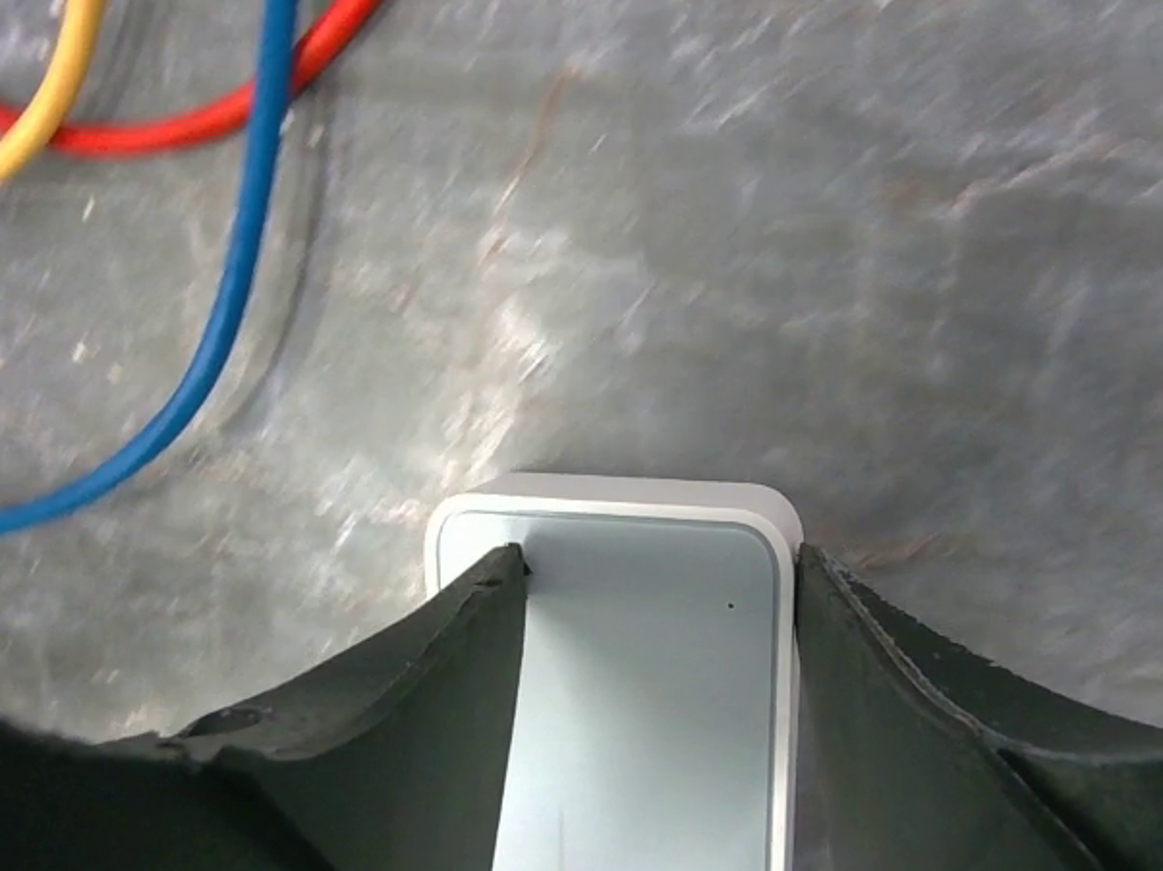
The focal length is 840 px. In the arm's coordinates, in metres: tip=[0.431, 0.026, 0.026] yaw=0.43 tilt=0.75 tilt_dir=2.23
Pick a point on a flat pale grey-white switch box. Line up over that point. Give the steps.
Flat pale grey-white switch box: pixel (646, 717)
Spot straight below the gripper: (661, 562)
Gap right in the image ≈ -0.002 m
Gap up in the image ≈ -0.026 m
Image right, in the arm's axes = (cos(yaw), sin(yaw)) = (cos(0.43), sin(0.43)) = (0.909, 0.417)
Image up, in the arm's axes = (-sin(yaw), cos(yaw)) = (-0.417, 0.909)
Move = gap right · image right + gap up · image up = -0.002 · (0.909, 0.417) + (-0.026) · (-0.417, 0.909) = (0.009, -0.024) m
Goal = tip + move = (0.431, 0.026) + (0.009, -0.024) = (0.440, 0.002) m
Length of the move = √(0.009² + (-0.024)²) = 0.026 m
Lined up before the move (within 0.02 m)? 0.026 ≥ 0.02, so no
